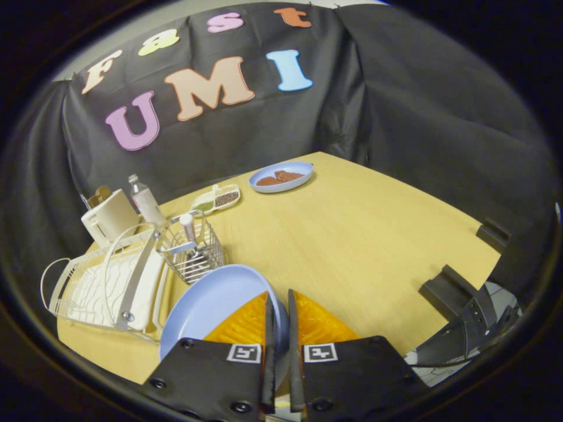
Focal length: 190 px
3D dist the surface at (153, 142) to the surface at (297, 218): 31.2 in
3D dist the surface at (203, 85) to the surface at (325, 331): 39.1 in
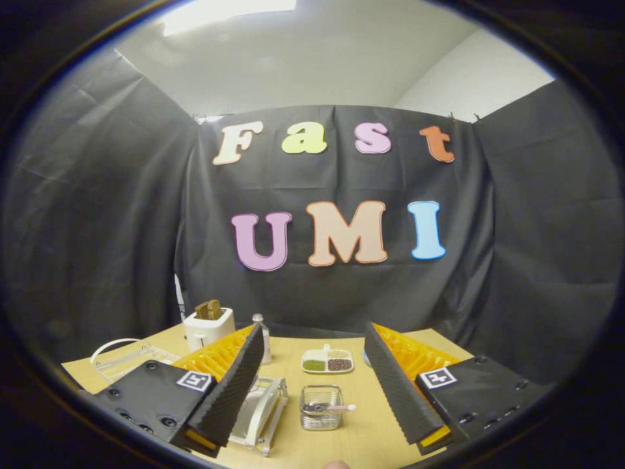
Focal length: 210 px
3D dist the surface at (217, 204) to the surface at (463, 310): 55.9 in
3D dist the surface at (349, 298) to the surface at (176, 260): 36.1 in
